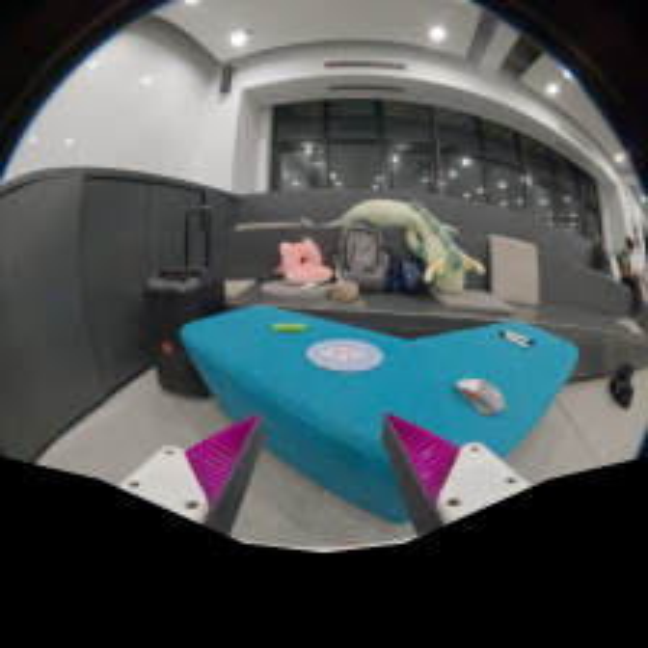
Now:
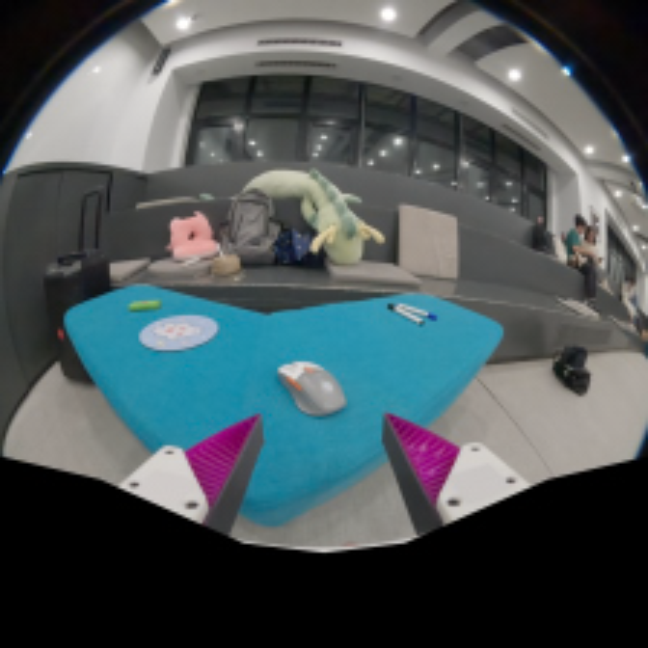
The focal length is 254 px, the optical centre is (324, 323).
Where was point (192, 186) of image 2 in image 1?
[286, 210]
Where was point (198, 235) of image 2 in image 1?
[308, 260]
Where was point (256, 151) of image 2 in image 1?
[336, 177]
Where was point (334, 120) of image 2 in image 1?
[411, 145]
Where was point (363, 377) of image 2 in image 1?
[505, 389]
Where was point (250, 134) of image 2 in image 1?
[332, 160]
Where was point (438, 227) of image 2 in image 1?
[521, 255]
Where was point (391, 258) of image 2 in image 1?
[485, 286]
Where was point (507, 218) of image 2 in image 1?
[572, 240]
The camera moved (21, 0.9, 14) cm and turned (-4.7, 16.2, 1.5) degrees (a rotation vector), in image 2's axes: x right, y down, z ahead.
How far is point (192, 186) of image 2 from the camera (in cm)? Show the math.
Same point in image 1: (286, 210)
Lens distortion: too large to triangulate
Estimated depth ~ 172.8 cm
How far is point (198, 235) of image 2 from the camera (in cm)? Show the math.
Same point in image 1: (308, 260)
Lens distortion: too large to triangulate
Estimated depth ~ 133.7 cm
